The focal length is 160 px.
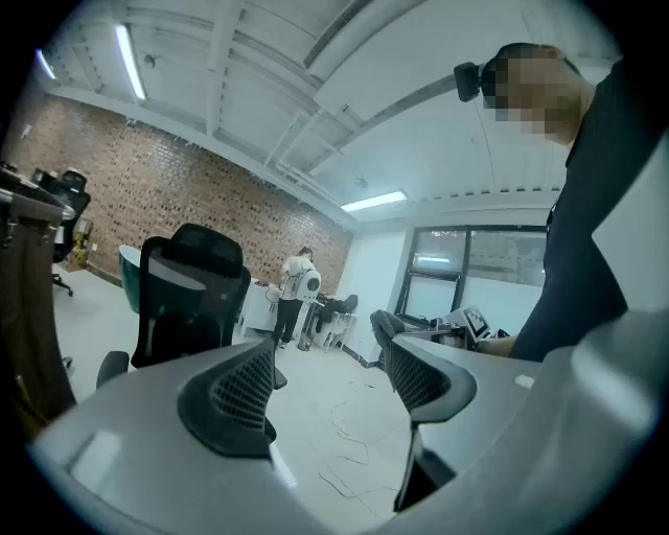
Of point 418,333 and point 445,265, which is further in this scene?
point 445,265

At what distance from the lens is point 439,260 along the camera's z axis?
7.968 feet

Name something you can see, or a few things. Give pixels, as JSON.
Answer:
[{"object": "loose cable", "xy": [346, 456]}]

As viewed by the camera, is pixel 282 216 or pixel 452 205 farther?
pixel 282 216

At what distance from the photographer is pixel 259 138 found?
1.94 metres

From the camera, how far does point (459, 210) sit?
6.650ft

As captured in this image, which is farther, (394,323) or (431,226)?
(431,226)

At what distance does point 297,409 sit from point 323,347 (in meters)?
1.59

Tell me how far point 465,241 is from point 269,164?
3.56m

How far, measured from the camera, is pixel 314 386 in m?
1.53

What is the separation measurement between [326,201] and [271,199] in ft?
3.70

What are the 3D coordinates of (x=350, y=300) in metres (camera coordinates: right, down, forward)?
(0.319, 0.698, 3.066)

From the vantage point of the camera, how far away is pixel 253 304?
6.958 ft

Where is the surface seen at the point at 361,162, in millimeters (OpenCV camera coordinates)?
(392, -1519, 2076)

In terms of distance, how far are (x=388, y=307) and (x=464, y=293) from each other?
1.25 metres

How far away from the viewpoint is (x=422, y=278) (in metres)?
2.59

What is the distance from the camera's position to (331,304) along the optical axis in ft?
8.80

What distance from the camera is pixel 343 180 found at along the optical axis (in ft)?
8.36
